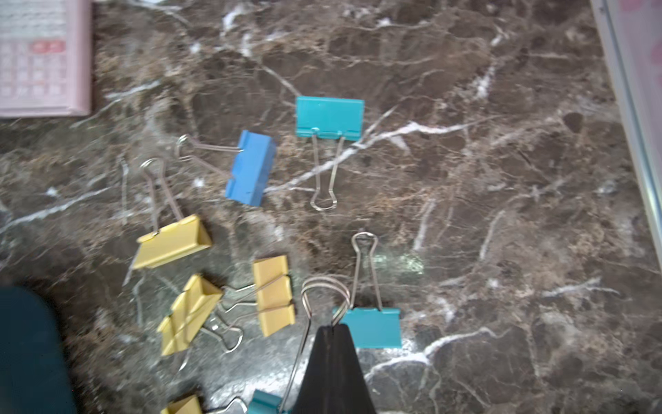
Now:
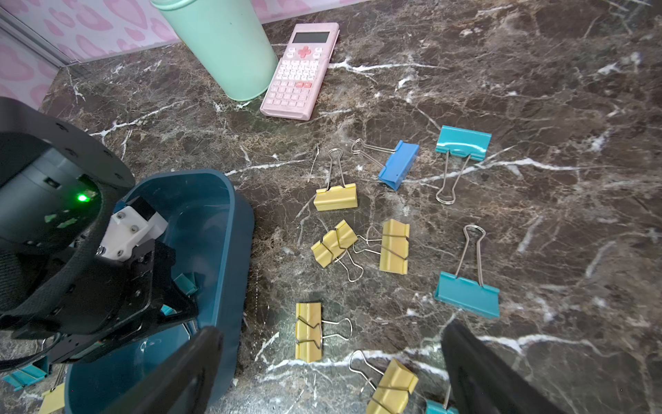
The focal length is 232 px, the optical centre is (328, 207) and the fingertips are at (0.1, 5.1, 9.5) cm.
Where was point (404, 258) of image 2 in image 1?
[287, 304]
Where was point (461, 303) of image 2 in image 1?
[360, 340]
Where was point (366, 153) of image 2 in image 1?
[202, 158]
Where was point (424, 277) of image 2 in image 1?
[317, 314]
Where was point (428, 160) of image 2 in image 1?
[293, 150]
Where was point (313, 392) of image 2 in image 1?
out of view
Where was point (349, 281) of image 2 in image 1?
[227, 351]
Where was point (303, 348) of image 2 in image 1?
out of view
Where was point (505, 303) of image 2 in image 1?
[408, 316]
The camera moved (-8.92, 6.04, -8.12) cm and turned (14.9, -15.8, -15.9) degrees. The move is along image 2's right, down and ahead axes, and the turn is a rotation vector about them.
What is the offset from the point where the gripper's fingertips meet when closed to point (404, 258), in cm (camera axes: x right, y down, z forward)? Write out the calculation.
Match in image 1: (287, 304)
Lens distortion: small
With the camera's turn undone = (287, 304) rotated by (-14.9, 15.8, 15.9) degrees = (313, 372)
Parallax in y = 372 − 258 = 114 px
Pixels from centre = 372 − 207 = 165 px
Depth = (focal length × move down − pixels from centre × move ahead) / parallax = (232 × 6.04 − 165 × (-8.12)) / 114 = (1401.28 − (-1339.8)) / 114 = 2741.08 / 114 = 24.0 cm
Right of the camera ≈ 7.9 cm
Down from the camera ≈ 4.9 cm
From the fingertips = (right, down, depth) − fingertips = (7.9, 4.9, 24.0) − (0.1, 5.1, 9.5) = (7.8, -0.2, 14.5) cm
Between the fingers? no
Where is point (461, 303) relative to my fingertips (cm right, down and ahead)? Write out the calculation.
Match in image 1: (360, 340)
Lens distortion: small
With the camera's turn undone = (360, 340) rotated by (-14.9, 15.8, 15.9) degrees = (384, 465)
Parallax in y = 465 − 303 = 162 px
Pixels from centre = 465 − 207 = 258 px
Depth = (focal length × move down − pixels from centre × move ahead) / parallax = (232 × 6.04 − 258 × (-8.12)) / 162 = (1401.28 − (-2094.96)) / 162 = 3496.24 / 162 = 21.6 cm
Right of the camera ≈ 12.5 cm
Down from the camera ≈ 8.3 cm
From the fingertips = (right, down, depth) − fingertips = (12.5, 8.3, 21.6) − (0.1, 5.1, 9.5) = (12.4, 3.2, 12.1) cm
Between the fingers? no
